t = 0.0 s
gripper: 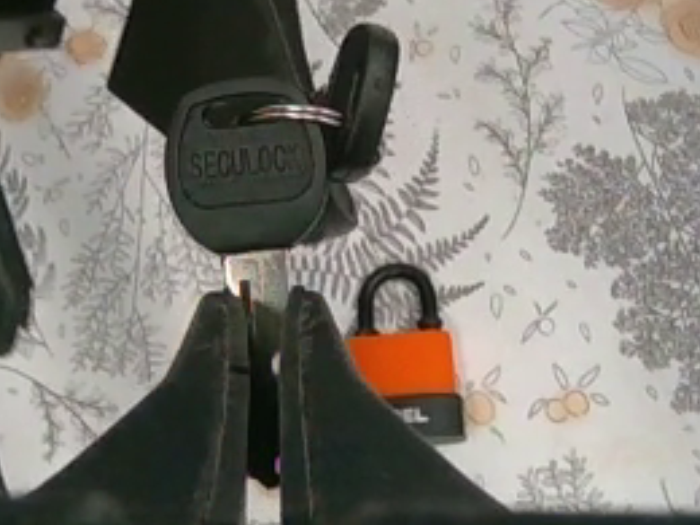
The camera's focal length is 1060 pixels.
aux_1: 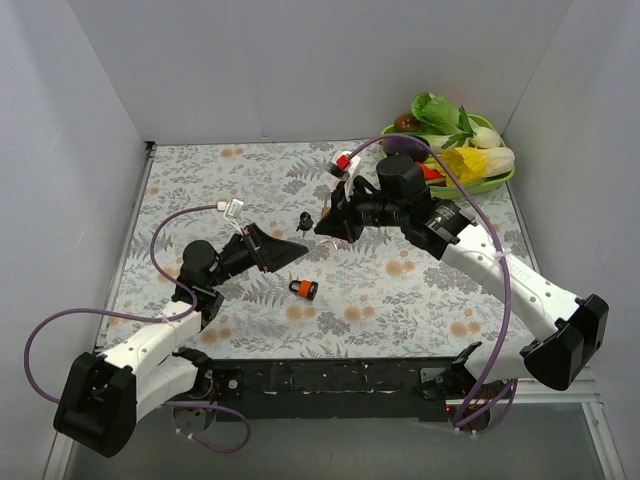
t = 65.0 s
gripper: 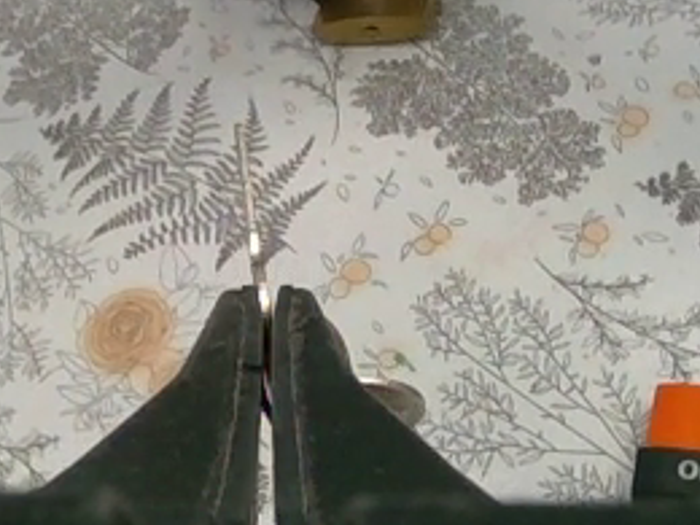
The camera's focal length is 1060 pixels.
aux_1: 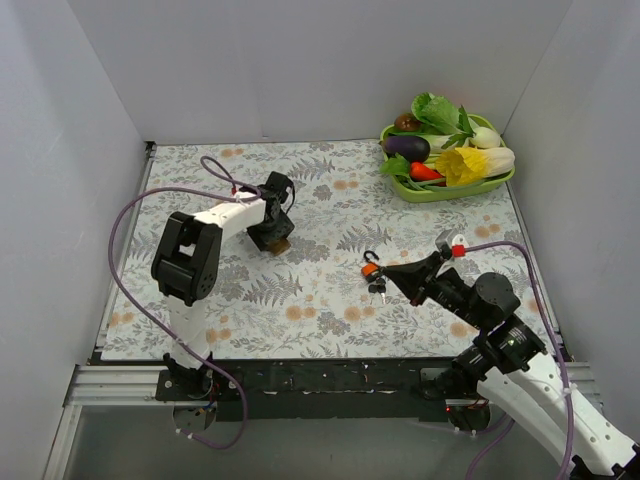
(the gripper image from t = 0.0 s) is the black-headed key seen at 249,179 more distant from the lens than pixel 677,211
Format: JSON {"value": false}
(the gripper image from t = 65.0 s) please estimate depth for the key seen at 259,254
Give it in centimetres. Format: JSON {"value_cm": 44.5}
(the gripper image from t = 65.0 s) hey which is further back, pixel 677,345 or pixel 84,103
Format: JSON {"value": "pixel 84,103"}
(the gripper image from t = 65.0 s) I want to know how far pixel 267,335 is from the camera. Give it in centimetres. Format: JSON {"value_cm": 12.5}
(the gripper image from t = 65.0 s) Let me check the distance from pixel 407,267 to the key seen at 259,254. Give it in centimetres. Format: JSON {"value_cm": 6.4}
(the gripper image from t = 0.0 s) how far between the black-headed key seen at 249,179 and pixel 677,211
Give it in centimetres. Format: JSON {"value_cm": 32.2}
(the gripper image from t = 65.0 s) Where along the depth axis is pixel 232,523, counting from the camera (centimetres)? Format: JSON {"value_cm": 7.4}
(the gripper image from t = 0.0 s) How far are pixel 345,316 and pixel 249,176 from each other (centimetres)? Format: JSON {"value_cm": 30.4}
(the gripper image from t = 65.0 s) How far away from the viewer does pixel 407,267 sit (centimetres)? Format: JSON {"value_cm": 42.6}
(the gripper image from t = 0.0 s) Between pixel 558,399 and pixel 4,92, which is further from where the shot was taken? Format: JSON {"value": "pixel 4,92"}
